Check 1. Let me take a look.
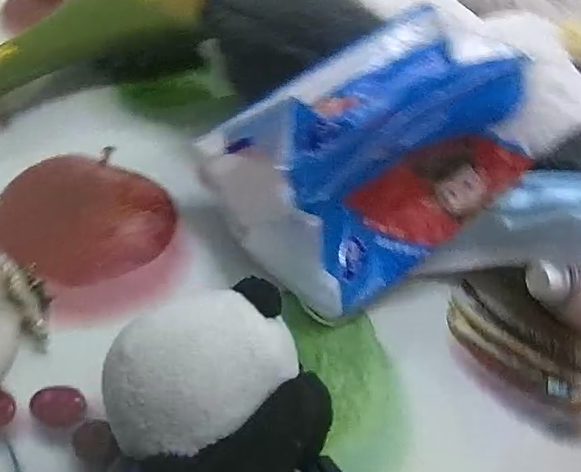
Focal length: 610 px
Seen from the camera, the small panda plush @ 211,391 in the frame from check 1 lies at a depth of thirteen centimetres.
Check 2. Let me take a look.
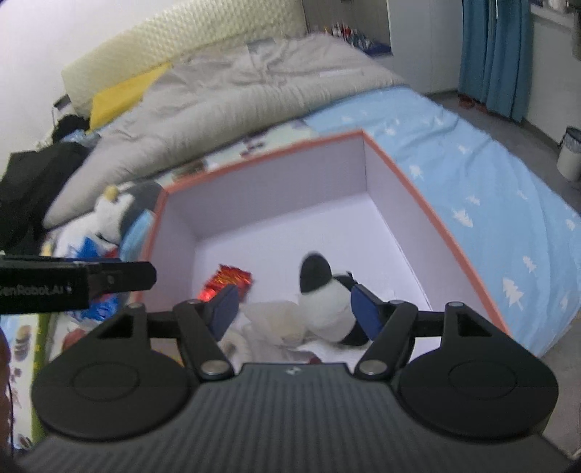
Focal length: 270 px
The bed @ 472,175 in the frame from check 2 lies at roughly forty-one centimetres from the camera.
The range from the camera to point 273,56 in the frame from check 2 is ninety-seven centimetres.
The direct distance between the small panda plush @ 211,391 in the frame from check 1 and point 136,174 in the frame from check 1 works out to nineteen centimetres.
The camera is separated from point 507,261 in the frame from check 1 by thirty centimetres.
